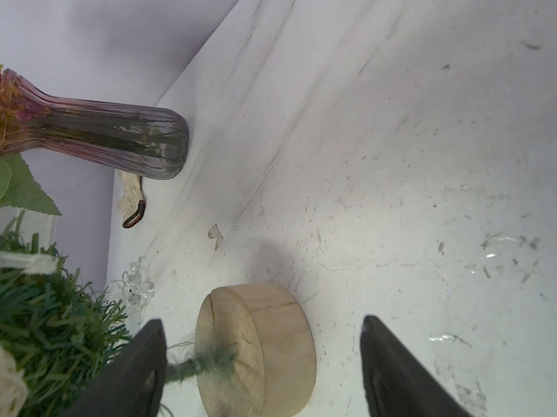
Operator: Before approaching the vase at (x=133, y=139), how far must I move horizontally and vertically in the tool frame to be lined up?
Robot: Left by 17.3 cm, down by 4.8 cm
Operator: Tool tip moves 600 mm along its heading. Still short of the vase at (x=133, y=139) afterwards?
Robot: No
